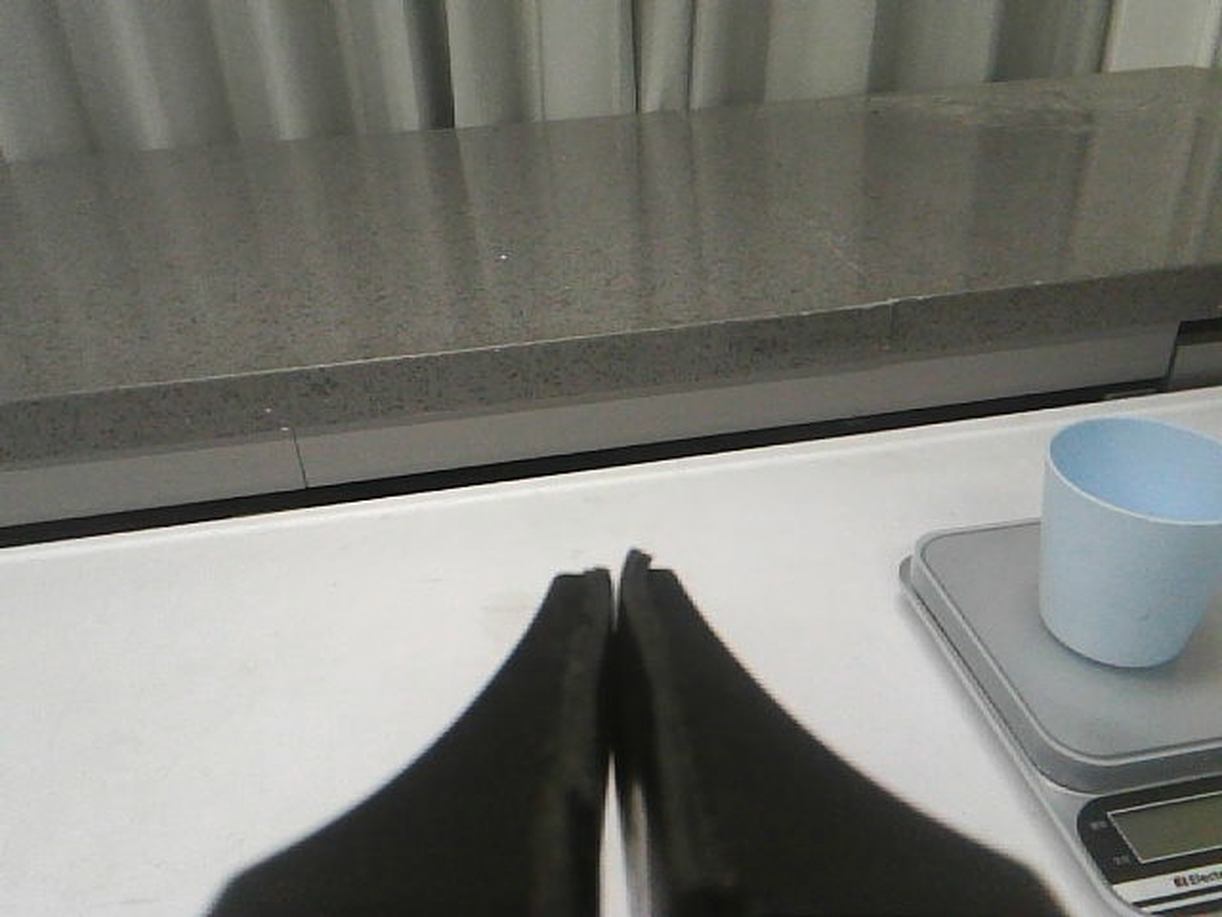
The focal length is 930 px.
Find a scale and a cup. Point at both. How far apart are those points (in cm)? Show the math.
Scale: at (1117, 746), depth ≈ 35.9 cm
Cup: at (1131, 526), depth ≈ 34.5 cm
Gap in the image plane ≈ 8.5 cm
Depth gap = 35.9 − 34.5 = 1.4 cm
Total distance = √(gap in the image plane² + depth gap²) = √(8.5² + 1.4²) = 8.6 cm
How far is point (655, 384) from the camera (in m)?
0.580
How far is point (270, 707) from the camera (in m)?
0.438
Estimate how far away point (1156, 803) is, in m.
0.354
